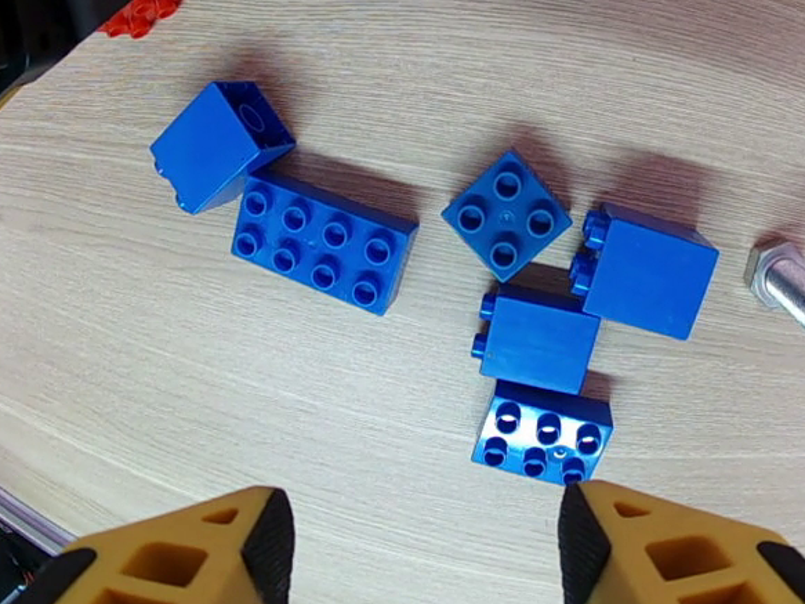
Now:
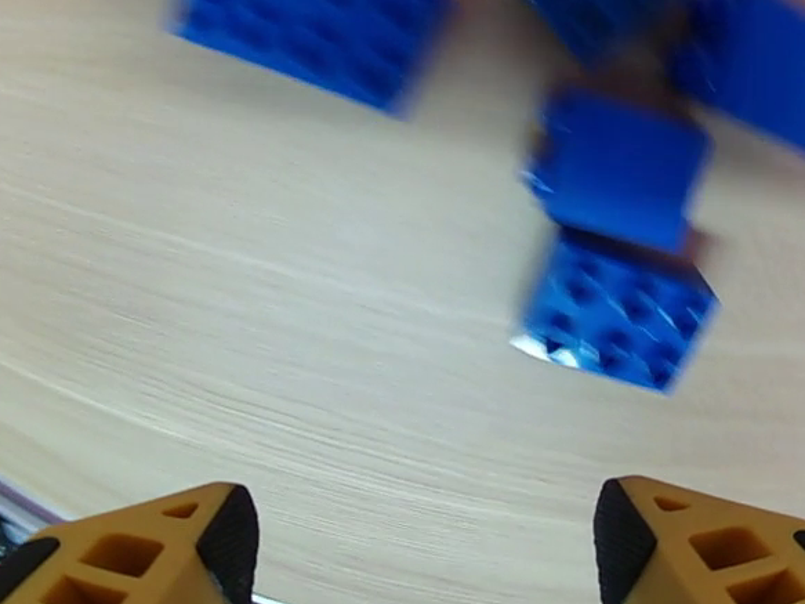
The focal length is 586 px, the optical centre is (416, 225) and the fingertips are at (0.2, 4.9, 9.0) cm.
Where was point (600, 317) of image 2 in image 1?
[526, 439]
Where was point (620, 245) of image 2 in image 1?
[540, 390]
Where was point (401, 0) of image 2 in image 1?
[377, 242]
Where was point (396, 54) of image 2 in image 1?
[377, 274]
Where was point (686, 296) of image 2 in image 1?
[586, 425]
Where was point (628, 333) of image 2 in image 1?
[545, 450]
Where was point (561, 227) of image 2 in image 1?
[496, 380]
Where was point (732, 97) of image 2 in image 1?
[602, 304]
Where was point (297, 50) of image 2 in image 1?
[311, 271]
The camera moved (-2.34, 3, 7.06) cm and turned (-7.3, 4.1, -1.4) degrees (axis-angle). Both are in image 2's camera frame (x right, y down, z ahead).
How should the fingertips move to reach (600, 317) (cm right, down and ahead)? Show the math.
Same point in image 1: (526, 439)
Lens distortion: small
With the camera's turn undone = (526, 439) rotated by (7.3, -4.1, 1.4) degrees = (476, 358)
Parallax in x = 476 - 600 = -124 px
Pixels from centre = 476 - 416 = 60 px
Depth = (focal length · move right - pixels from centre · move ahead) / parallax = (586 · (-2.34) - 60 · 7.06) / (-124) = (-1371.24 - 423.6) / (-124) = -1794.84 / (-124) = 14.5 cm
Right of the camera ≈ 4.7 cm
Down from the camera ≈ 2.4 cm
From the fingertips = (right, down, depth) - fingertips = (4.7, 2.4, 14.5) - (0.2, 4.9, 9.0) = (4.5, -2.5, 5.5) cm
Between the fingers? no
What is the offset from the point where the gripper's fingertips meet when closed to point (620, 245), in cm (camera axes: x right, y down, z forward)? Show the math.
Same point in image 1: (540, 390)
Lens distortion: small
With the camera's turn undone = (540, 390) rotated by (7.3, -4.1, 1.4) degrees = (491, 313)
Parallax in x = 491 - 620 = -129 px
Pixels from centre = 491 - 416 = 75 px
Depth = (focal length · move right - pixels from centre · move ahead) / parallax = (586 · (-2.34) - 75 · 7.06) / (-129) = (-1371.24 - 529.5) / (-129) = -1900.74 / (-129) = 14.7 cm
Right of the camera ≈ 5.4 cm
Down from the camera ≈ 0.5 cm
From the fingertips = (right, down, depth) - fingertips = (5.4, 0.5, 14.7) - (0.2, 4.9, 9.0) = (5.2, -4.4, 5.7) cm
Between the fingers? no
